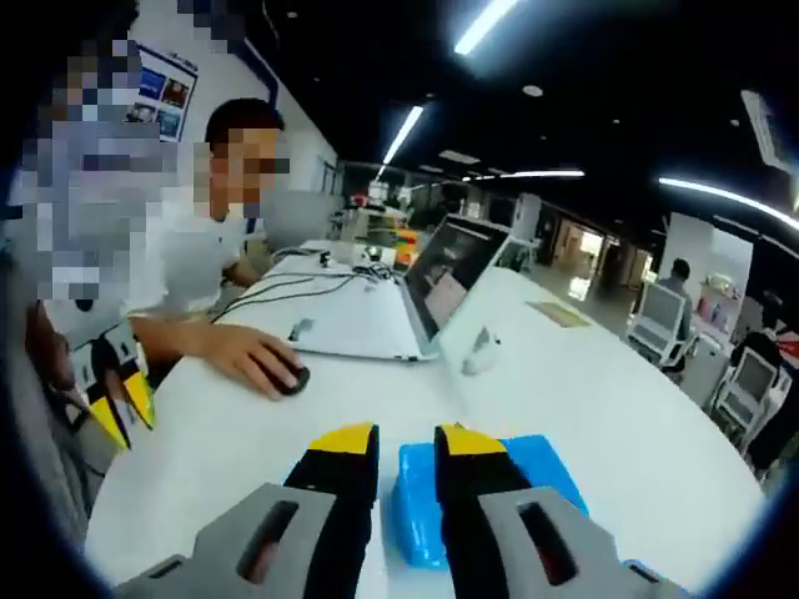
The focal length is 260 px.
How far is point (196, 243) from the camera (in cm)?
46.8
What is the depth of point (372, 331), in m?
0.488
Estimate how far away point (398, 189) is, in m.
5.674
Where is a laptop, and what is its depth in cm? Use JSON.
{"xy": [392, 318], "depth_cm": 55.0}
